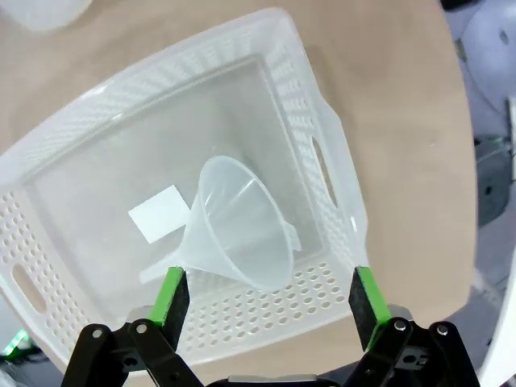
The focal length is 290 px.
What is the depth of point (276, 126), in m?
0.236
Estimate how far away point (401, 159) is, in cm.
25.4
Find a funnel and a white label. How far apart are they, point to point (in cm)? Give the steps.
Funnel: at (239, 238), depth ≈ 26.1 cm
White label: at (164, 213), depth ≈ 24.8 cm
Difference in the image plane ≈ 6.9 cm
Depth difference = 26.1 − 24.8 = 1.3 cm
Total distance = √(difference in the image plane² + depth difference²) = √(6.9² + 1.3²) = 7.0 cm
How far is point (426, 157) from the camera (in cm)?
25.6
